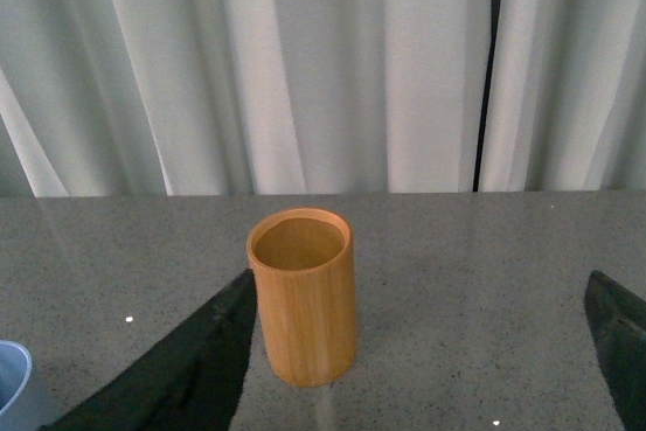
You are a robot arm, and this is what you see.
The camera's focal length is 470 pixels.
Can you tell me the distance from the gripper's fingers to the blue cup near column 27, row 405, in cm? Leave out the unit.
30.9
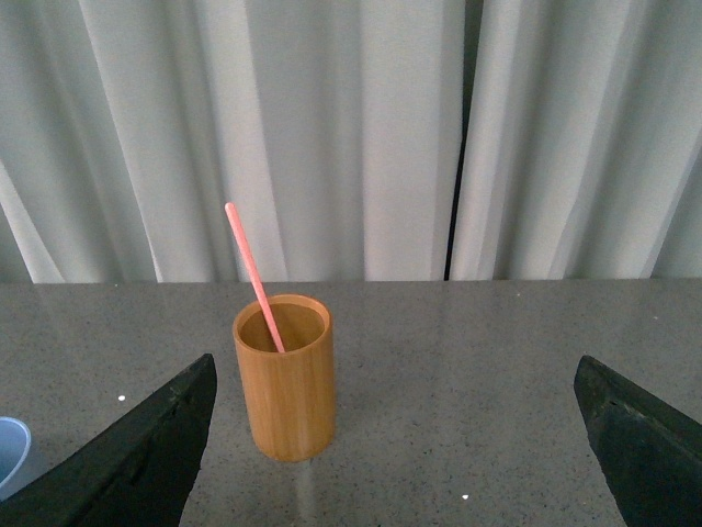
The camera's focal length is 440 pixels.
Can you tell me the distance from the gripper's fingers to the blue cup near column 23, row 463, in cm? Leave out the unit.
30.0
